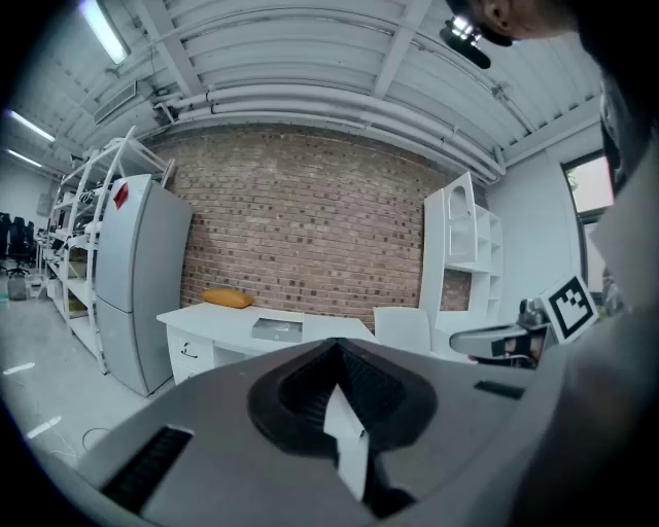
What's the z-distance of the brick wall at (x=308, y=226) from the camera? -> 1.25 m.
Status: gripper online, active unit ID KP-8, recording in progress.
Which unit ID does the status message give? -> The active unit ID is KP-8.
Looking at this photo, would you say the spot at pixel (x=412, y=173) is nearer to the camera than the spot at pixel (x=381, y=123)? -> No.
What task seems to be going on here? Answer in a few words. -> Holding a thin white item in a gripper
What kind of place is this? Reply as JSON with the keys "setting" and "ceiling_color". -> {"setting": "indoor room", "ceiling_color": "white"}
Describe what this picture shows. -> A fisheye view from a gripper shows a room with a brick wall, a fridge, white furniture and metal shelving, with part of a person at the upper right.
